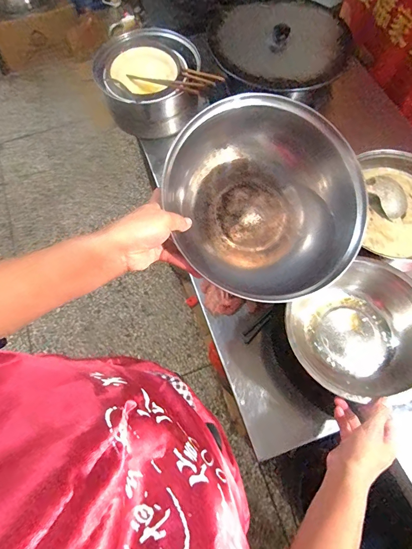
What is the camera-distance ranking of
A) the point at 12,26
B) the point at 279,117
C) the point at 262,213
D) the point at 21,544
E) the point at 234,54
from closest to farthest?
the point at 21,544 → the point at 279,117 → the point at 262,213 → the point at 234,54 → the point at 12,26

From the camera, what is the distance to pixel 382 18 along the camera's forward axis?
101.1cm

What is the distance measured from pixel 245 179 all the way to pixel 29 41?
2430mm

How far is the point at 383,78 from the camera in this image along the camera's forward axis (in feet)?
3.376

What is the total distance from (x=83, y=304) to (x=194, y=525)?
1417mm

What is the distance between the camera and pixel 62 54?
2.199m

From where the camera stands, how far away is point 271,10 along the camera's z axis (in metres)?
0.885

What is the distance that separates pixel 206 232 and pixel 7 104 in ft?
7.483

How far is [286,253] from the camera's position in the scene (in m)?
0.494

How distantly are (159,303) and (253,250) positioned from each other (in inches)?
42.14

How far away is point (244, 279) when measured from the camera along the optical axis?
1.571ft

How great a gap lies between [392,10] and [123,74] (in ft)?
2.664

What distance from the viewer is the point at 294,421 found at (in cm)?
57.8

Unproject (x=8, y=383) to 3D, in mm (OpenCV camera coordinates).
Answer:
(-134, 74, 225)

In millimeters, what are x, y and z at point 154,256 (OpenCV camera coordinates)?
(-62, -22, 402)

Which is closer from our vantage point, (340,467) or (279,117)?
(340,467)

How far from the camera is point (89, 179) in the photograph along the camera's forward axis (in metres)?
1.860

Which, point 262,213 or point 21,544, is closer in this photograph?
point 21,544

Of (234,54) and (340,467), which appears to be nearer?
(340,467)

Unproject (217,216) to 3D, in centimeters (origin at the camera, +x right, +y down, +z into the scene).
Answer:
(1.7, -8.7, 49.8)

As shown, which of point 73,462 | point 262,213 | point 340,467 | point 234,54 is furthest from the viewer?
point 234,54

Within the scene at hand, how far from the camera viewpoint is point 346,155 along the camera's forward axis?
1.384ft

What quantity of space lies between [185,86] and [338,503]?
33.31 inches
